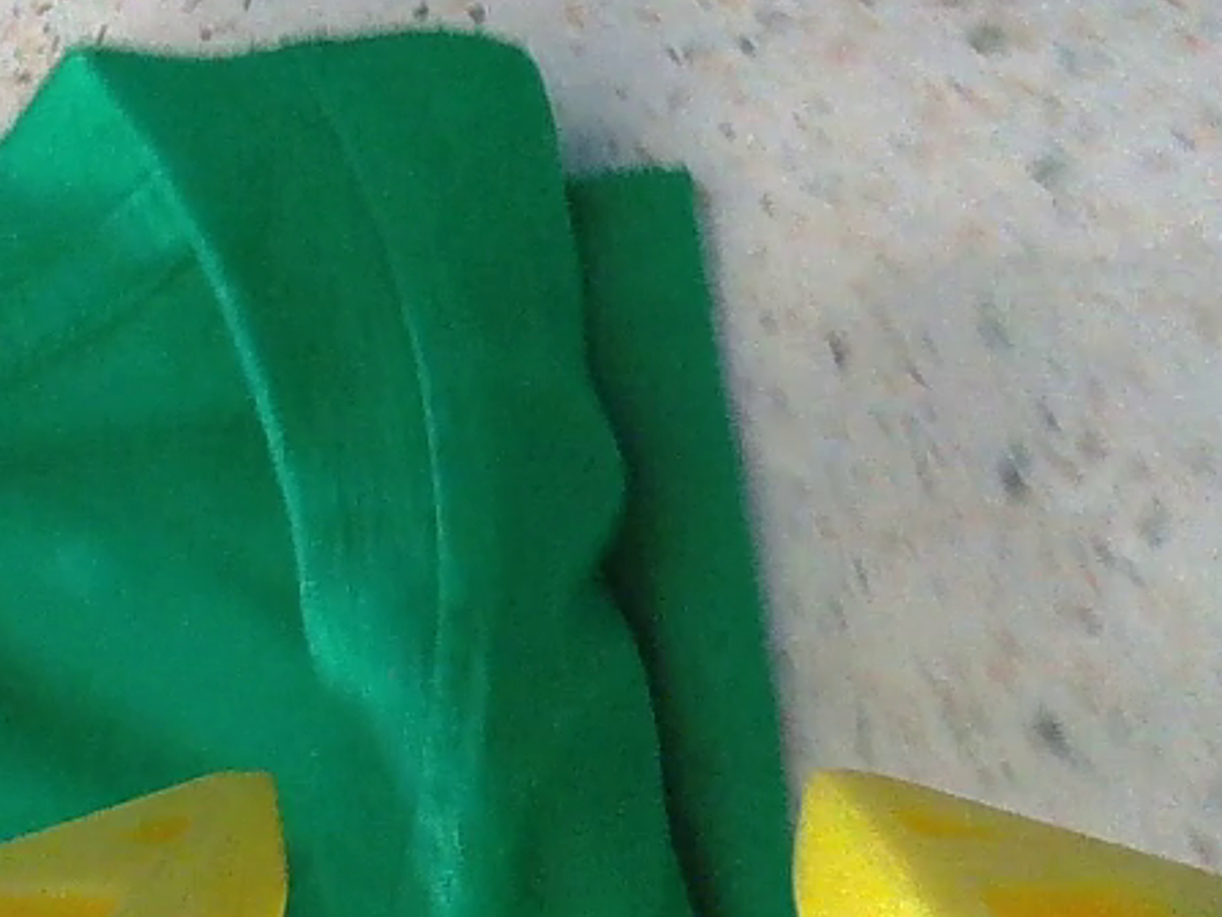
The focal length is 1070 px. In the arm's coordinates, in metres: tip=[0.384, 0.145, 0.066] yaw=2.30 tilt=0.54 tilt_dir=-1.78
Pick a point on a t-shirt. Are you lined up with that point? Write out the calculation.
T-shirt: pixel (325, 582)
Spot straight below the gripper: (631, 716)
Gap right in the picture ≈ -0.029 m
Gap up in the picture ≈ 0.018 m
Picture right, in the arm's axes = (cos(yaw), sin(yaw)) = (cos(2.30), sin(2.30)) = (-0.666, 0.746)
Picture up, in the arm's axes = (-sin(yaw), cos(yaw)) = (-0.746, -0.666)
Move = gap right × picture right + gap up × picture up = -0.029 × (-0.666, 0.746) + 0.018 × (-0.746, -0.666) = (0.006, -0.034) m
New position = tip + move = (0.384, 0.145) + (0.006, -0.034) = (0.390, 0.111) m
Distance to move = √(0.006² + (-0.034)²) = 0.035 m
Lined up (within 0.02 m)? 0.035 ≥ 0.02, so no
